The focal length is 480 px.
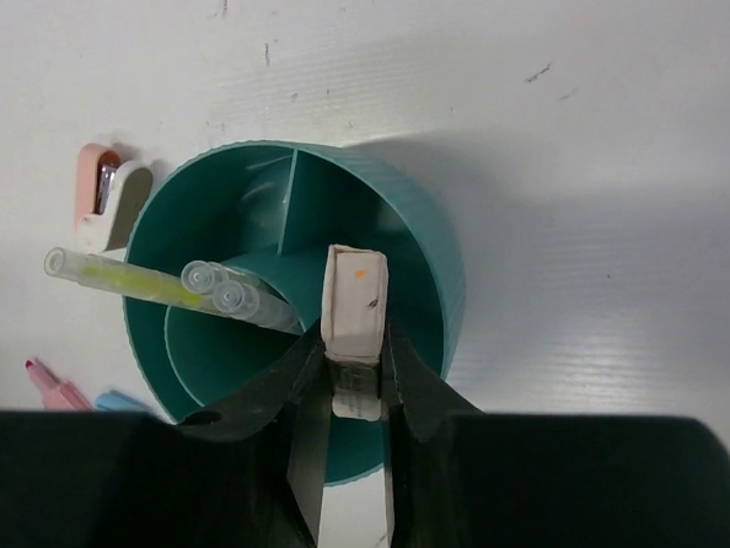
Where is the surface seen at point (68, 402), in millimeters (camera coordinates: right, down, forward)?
(-228, 98, 373)

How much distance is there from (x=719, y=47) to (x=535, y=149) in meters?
0.087

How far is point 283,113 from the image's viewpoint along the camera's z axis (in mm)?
276

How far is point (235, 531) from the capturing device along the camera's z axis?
62 millimetres

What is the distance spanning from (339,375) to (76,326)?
0.313 meters

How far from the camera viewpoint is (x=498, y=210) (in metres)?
0.251

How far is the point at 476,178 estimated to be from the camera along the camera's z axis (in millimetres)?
251

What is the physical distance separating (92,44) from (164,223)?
175 mm

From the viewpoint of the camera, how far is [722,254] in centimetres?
22.3

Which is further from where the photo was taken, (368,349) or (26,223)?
(26,223)

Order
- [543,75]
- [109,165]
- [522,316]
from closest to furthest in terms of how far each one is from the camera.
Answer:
1. [543,75]
2. [522,316]
3. [109,165]

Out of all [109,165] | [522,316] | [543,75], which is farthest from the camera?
[109,165]

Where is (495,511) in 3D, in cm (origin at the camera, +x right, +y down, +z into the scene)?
(0.9, 1.7, 3.4)

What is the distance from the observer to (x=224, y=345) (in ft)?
0.684

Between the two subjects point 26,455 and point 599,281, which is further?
point 599,281

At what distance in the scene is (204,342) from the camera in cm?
20.0

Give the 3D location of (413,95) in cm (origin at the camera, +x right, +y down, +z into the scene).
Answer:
(2.6, -9.4, 25.2)

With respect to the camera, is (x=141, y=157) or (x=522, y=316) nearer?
(x=522, y=316)

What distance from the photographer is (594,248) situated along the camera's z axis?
0.240 m

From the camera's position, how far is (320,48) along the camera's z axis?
0.261 meters

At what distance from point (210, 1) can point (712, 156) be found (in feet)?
0.905

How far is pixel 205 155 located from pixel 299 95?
0.101 metres

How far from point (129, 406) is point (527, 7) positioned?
36.2 centimetres
